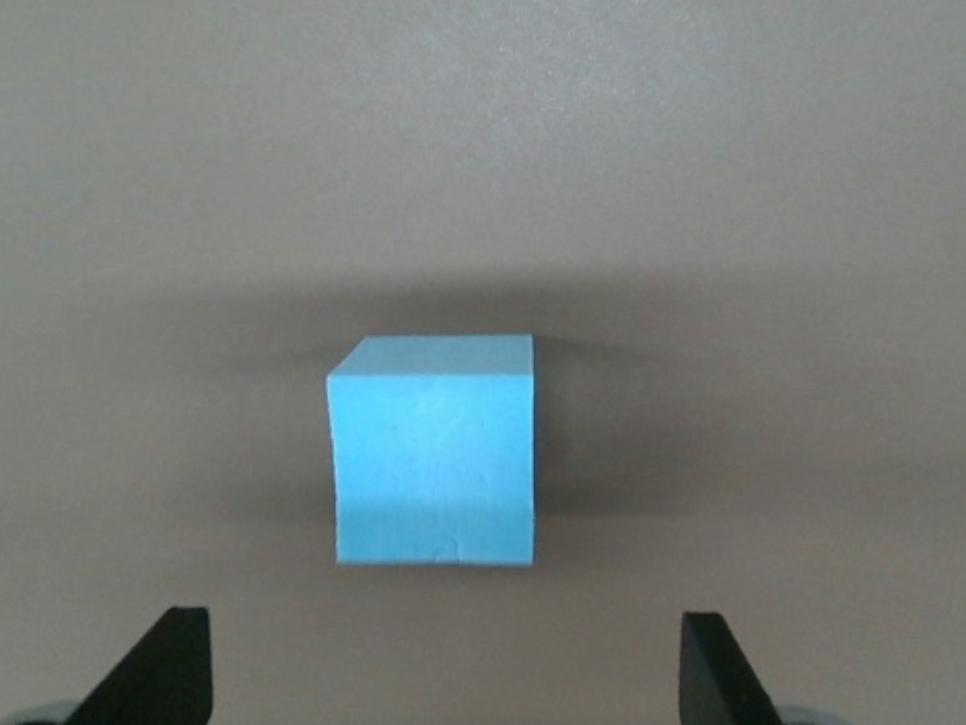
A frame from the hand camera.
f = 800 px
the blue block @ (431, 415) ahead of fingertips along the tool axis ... 73 millimetres.
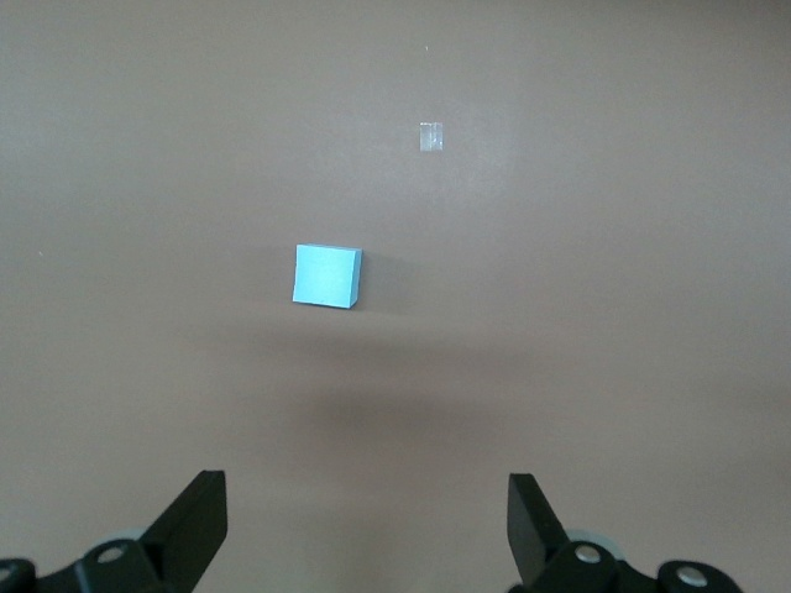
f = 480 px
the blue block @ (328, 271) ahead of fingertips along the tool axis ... 360 millimetres.
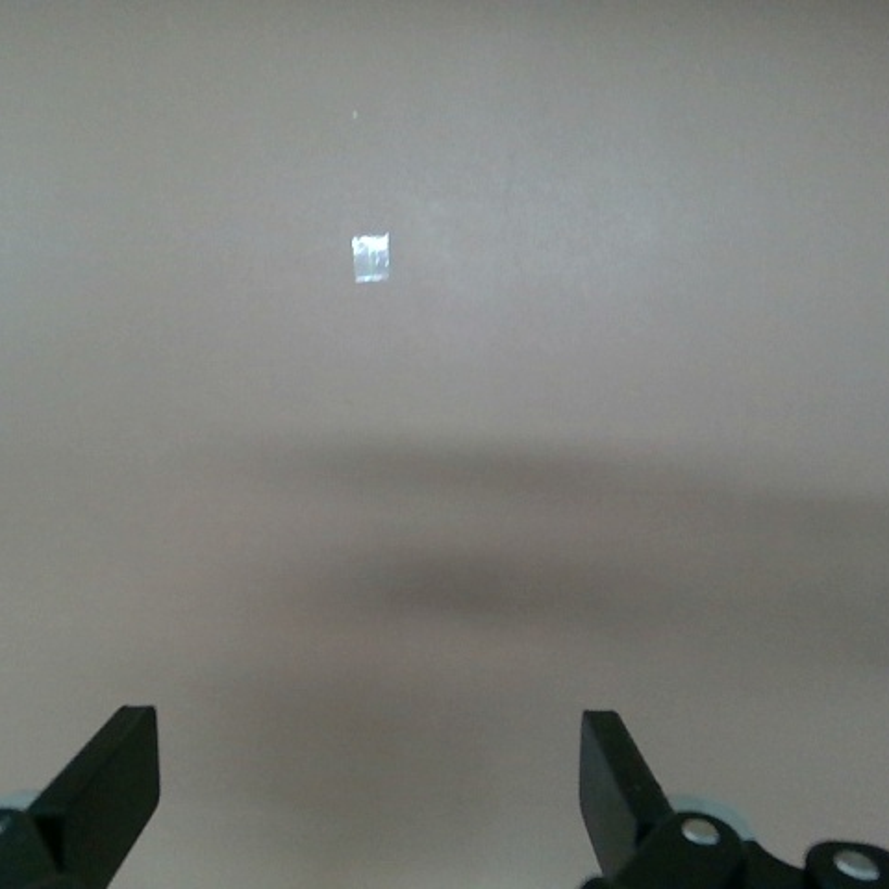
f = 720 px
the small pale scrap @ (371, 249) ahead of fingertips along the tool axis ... 337 millimetres.
